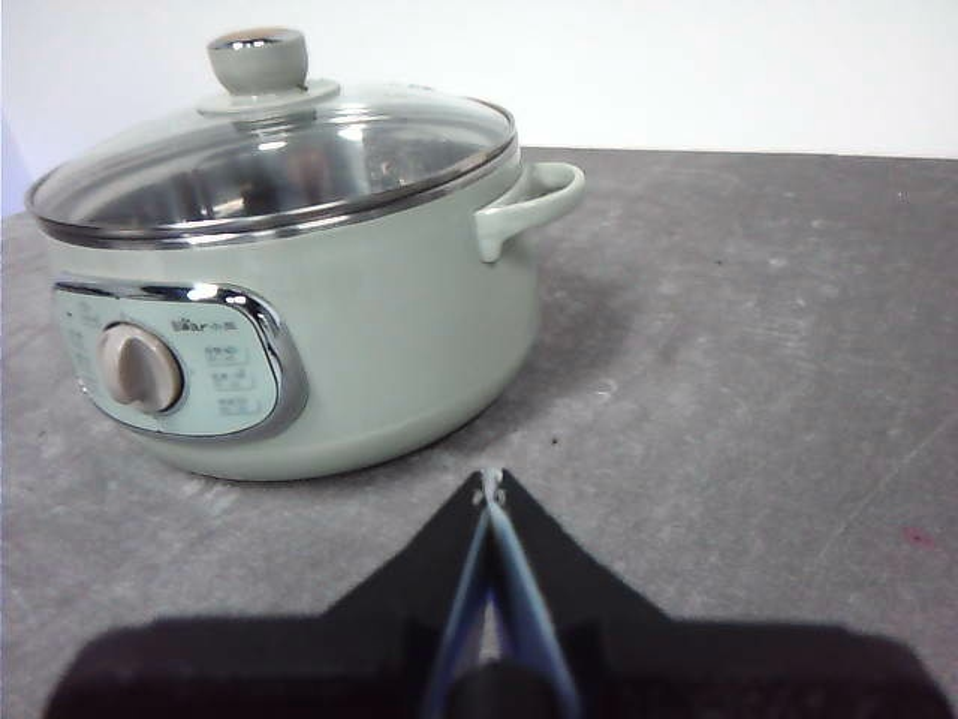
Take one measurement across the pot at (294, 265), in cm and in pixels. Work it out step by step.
Actual span ≈ 25.3 cm
Endpoints: (44, 178), (524, 355)
Span in pixels = sqrt((524 - 44)^2 + (355 - 178)^2) = 512 px
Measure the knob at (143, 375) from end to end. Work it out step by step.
Actual span ≈ 3.9 cm
Endpoints: (101, 334), (171, 403)
Span in pixels = sqrt((171 - 101)^2 + (403 - 334)^2) = 98 px
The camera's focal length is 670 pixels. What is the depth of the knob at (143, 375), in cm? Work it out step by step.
Depth = focal length * actual span / span in pixels = 670 * 3.9 / 98 = 26.7 cm
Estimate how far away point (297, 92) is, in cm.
32.6
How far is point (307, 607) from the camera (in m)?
0.273
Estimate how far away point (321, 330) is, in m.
0.275
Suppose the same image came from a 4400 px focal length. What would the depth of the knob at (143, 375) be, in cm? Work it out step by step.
Depth = focal length * actual span / span in pixels = 4400 * 3.9 / 98 = 175.1 cm
